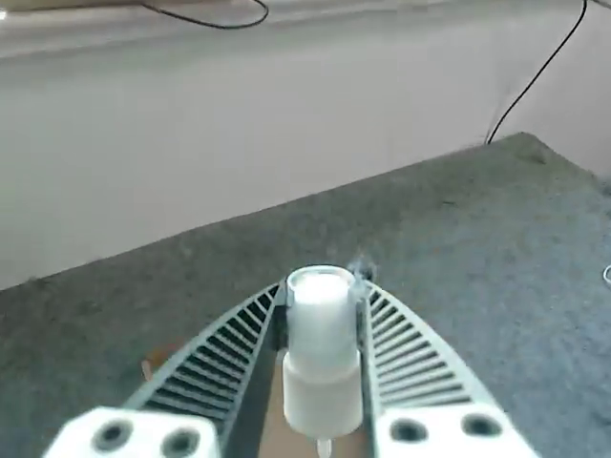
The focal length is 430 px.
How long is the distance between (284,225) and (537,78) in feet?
1.494

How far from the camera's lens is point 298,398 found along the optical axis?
136 millimetres

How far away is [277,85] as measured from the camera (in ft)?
1.545

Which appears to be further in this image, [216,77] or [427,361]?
[216,77]

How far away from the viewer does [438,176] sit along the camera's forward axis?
638mm

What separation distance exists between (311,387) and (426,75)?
516mm

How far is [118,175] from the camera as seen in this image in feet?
1.460

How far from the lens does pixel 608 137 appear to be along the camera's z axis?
856 mm

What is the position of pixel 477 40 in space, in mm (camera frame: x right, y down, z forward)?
(225, -244, 563)

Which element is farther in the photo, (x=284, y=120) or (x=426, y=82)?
(x=426, y=82)

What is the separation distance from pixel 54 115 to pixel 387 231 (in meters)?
0.375

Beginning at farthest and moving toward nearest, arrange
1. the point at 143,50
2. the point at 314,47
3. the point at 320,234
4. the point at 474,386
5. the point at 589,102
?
the point at 589,102
the point at 320,234
the point at 314,47
the point at 143,50
the point at 474,386

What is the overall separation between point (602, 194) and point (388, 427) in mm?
674

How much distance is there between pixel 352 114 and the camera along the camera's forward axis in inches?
21.42

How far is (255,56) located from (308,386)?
38.2cm

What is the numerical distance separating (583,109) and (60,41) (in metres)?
0.804

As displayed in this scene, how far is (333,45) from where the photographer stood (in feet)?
1.547

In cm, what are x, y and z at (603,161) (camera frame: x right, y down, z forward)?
(62.7, -13.9, 90.6)

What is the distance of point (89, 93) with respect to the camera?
388 mm

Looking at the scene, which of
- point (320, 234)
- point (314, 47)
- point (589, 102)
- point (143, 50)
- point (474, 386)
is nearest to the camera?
point (474, 386)

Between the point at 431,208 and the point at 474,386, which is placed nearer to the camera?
the point at 474,386

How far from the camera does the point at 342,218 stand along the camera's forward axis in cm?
56.0

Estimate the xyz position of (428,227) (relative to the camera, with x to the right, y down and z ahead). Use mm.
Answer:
(156, -1, 548)
